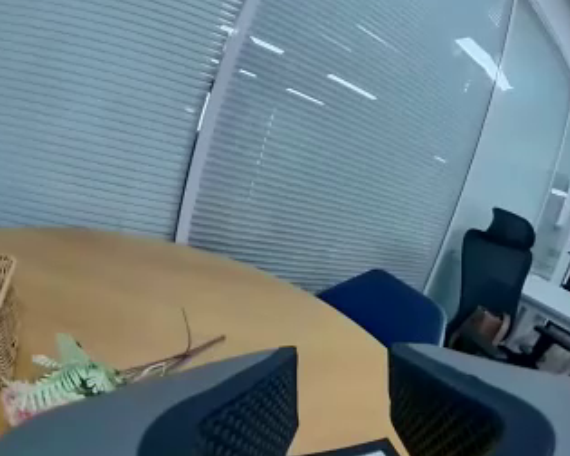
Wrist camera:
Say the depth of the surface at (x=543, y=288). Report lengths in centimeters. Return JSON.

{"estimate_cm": 128.7}

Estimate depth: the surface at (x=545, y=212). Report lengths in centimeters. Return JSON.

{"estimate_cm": 144.1}

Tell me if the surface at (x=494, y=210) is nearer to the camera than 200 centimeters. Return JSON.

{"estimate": true}

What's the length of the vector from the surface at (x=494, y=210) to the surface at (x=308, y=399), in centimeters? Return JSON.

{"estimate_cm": 119.5}

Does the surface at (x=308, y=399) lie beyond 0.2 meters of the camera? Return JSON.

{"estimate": true}

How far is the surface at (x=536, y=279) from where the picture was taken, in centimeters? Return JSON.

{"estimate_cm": 150.2}

